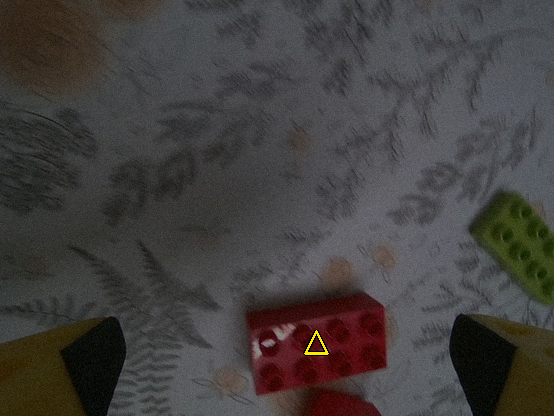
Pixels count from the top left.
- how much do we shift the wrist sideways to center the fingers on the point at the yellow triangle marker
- right by 1.4 cm
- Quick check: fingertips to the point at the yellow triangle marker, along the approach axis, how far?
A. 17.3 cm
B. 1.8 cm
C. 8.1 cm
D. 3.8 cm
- D. 3.8 cm
